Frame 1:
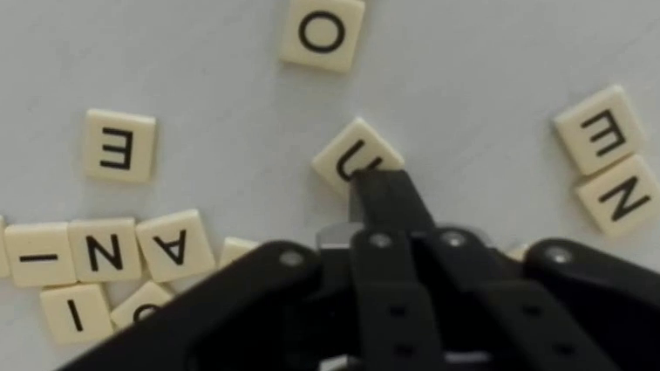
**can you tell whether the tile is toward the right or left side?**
Right

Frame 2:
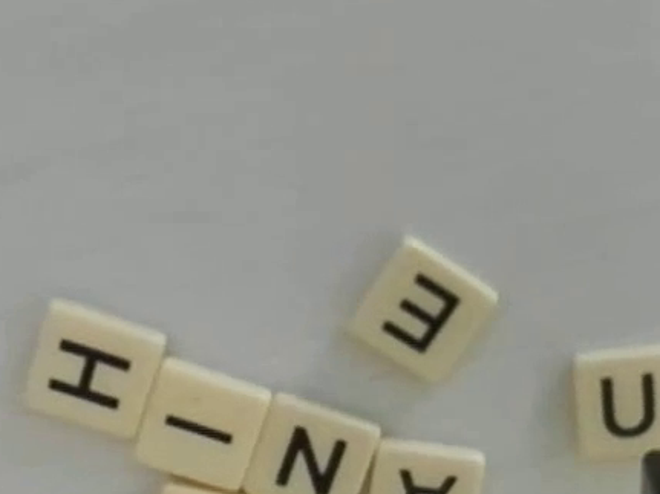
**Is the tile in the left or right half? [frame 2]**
Left

